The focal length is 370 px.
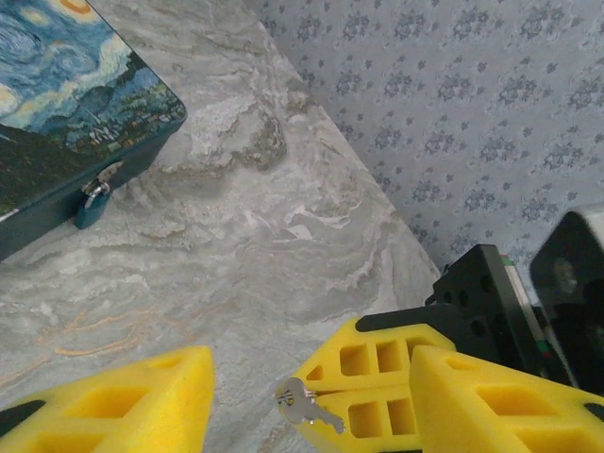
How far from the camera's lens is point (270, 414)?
0.306 meters

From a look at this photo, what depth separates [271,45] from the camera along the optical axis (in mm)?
582

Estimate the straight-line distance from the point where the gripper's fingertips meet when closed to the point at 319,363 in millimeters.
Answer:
40

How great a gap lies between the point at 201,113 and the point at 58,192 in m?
0.235

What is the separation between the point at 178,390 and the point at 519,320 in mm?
118

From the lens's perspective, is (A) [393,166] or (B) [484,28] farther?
(A) [393,166]

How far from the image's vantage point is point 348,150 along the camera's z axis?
0.594 meters

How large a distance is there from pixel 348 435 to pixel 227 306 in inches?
8.78

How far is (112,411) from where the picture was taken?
71 millimetres

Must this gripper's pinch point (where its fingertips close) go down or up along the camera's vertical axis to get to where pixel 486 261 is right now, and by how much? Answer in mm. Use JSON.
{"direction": "up", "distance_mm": 21}

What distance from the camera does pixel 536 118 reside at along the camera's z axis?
20.55 inches

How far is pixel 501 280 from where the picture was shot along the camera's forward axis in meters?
0.141

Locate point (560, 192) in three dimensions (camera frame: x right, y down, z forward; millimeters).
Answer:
(376, -51, 544)

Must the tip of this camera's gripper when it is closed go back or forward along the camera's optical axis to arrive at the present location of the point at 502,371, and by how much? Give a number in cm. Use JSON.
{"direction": "back", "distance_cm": 1.9}

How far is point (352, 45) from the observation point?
24.01 inches

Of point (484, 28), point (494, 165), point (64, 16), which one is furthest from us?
point (494, 165)

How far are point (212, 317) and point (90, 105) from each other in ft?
0.600

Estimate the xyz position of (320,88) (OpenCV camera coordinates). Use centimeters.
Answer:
(2.5, -25.0, 66.6)

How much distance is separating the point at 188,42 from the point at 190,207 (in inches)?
9.29

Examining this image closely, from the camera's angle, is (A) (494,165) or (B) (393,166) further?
(B) (393,166)

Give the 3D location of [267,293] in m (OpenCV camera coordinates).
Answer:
(-0.038, 0.065, 0.360)

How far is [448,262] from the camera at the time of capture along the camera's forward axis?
0.675 m

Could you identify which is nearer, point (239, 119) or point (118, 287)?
point (118, 287)

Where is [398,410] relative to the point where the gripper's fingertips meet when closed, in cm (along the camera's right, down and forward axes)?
(2.9, 2.6, 2.9)

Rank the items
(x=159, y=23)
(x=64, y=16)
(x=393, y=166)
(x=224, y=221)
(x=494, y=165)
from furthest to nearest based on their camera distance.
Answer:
1. (x=393, y=166)
2. (x=494, y=165)
3. (x=159, y=23)
4. (x=224, y=221)
5. (x=64, y=16)

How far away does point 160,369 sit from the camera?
0.250 feet

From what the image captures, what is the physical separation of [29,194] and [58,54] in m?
0.109
